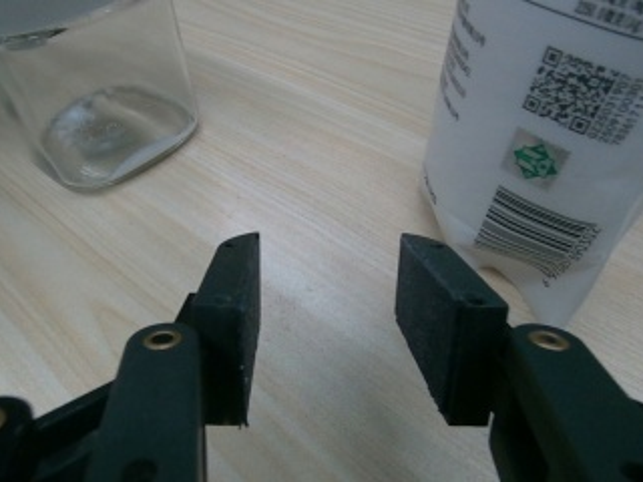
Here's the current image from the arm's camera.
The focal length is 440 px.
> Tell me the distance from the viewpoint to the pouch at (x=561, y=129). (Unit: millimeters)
97
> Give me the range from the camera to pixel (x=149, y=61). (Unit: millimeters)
168
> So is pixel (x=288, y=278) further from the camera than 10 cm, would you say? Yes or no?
yes
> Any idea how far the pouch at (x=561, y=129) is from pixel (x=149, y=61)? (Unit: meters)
0.147
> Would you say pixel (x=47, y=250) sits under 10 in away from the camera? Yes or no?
yes
